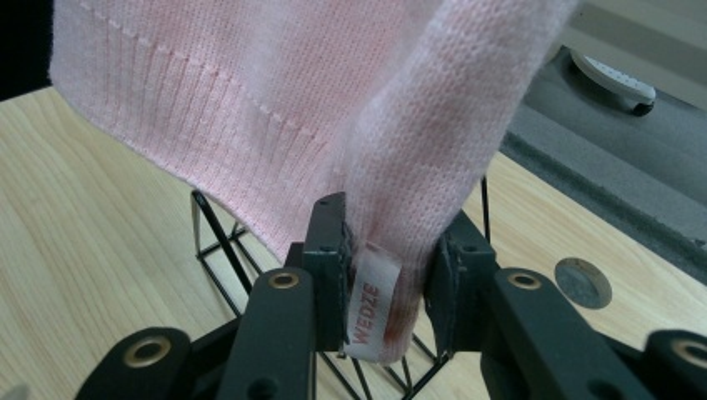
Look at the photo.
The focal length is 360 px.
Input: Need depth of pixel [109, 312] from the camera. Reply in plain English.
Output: Pixel [109, 312] sits about 270 mm away.
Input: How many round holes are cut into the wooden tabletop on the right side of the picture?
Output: There is one round hole in the tabletop there.
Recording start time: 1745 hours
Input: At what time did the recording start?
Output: 1745 hours
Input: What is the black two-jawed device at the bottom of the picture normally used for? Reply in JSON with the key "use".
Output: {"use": "gripping and holding objects"}
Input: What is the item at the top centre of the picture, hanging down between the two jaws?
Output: It is a pink knitted piece of fabric or clothing.
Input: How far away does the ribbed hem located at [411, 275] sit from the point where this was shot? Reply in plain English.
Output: The ribbed hem located at [411, 275] sits about 89 mm away.
